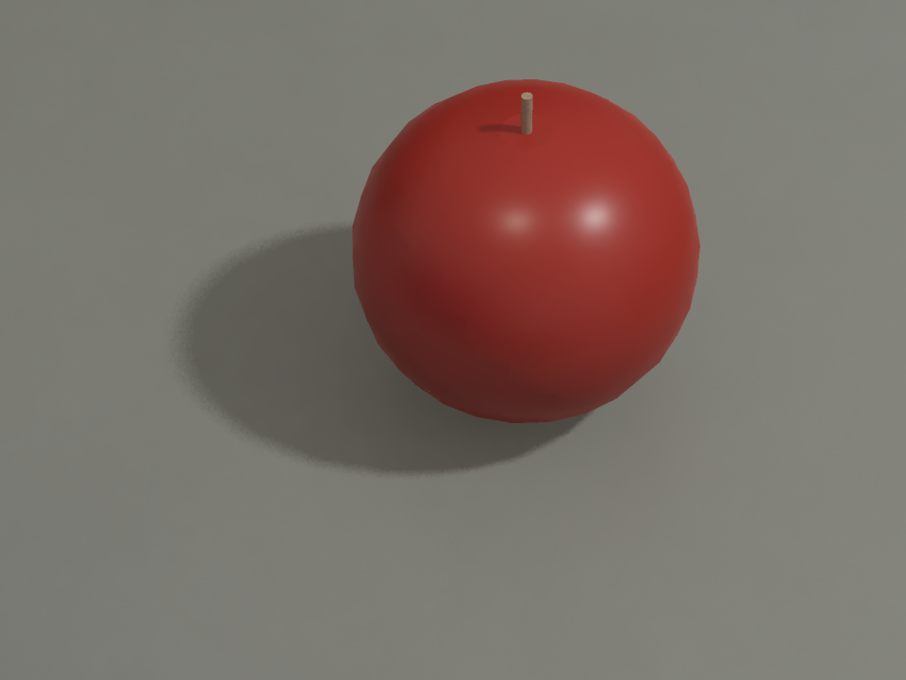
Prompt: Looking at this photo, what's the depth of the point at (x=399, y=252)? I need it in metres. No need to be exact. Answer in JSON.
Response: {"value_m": 0.50}

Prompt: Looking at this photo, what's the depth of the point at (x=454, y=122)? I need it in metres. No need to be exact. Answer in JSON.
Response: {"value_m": 0.51}

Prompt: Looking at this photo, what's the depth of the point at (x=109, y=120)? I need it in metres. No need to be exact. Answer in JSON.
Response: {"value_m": 0.62}

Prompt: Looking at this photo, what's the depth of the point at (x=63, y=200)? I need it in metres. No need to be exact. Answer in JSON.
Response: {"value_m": 0.60}

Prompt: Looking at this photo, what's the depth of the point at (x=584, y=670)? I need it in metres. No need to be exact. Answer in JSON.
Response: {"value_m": 0.50}

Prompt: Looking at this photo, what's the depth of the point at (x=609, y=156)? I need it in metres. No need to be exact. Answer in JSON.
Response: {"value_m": 0.50}

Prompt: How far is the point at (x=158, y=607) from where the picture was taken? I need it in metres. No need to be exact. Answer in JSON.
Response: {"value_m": 0.51}

